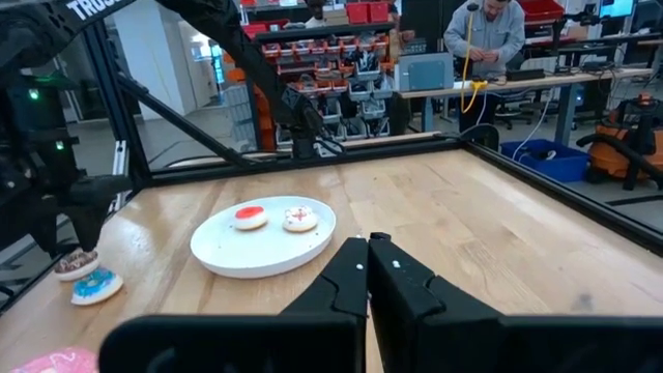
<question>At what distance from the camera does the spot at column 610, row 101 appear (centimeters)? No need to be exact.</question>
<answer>314 cm.</answer>
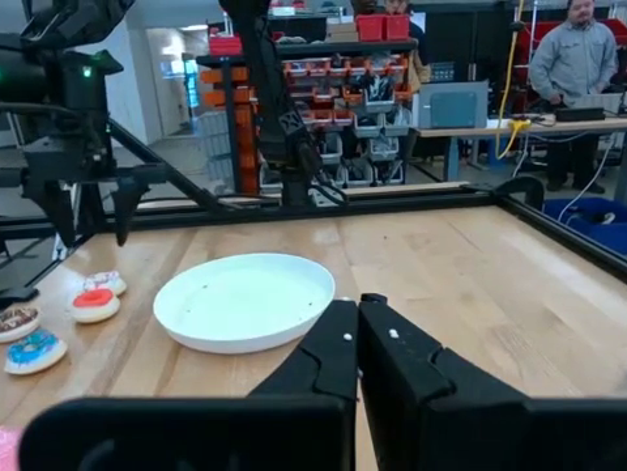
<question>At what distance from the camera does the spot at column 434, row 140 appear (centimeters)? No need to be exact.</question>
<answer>246 cm.</answer>
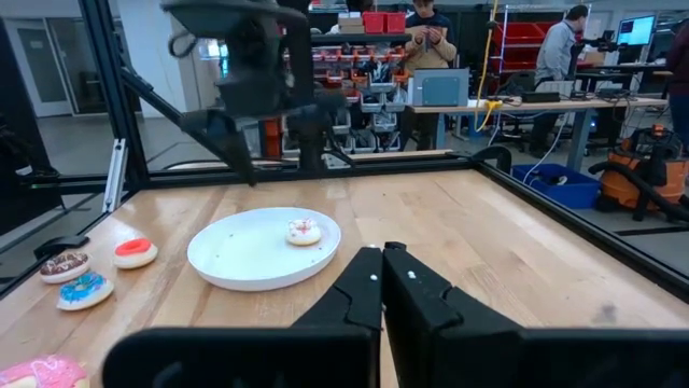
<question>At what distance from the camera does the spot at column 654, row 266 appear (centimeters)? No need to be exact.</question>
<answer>39 cm.</answer>
